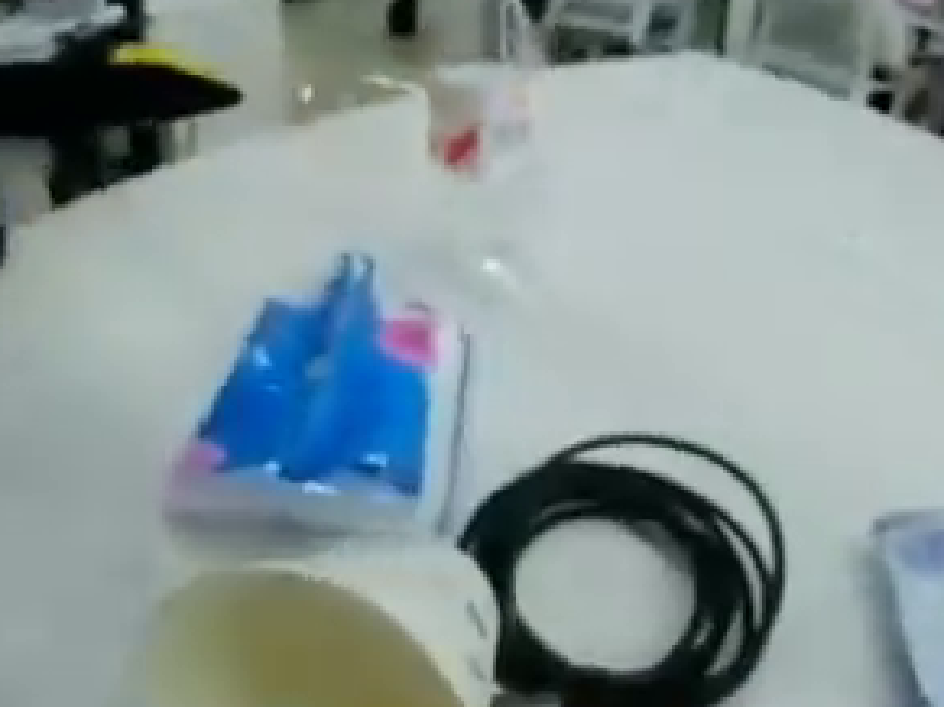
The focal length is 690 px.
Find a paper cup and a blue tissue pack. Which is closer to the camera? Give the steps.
Paper cup: at (274, 663), depth: about 11.5 cm
Blue tissue pack: at (329, 429), depth: about 24.2 cm
Compare the depths: 11.5 < 24.2
Closer: paper cup
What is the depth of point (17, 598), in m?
0.21
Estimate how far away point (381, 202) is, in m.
0.45
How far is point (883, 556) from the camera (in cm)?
21.9
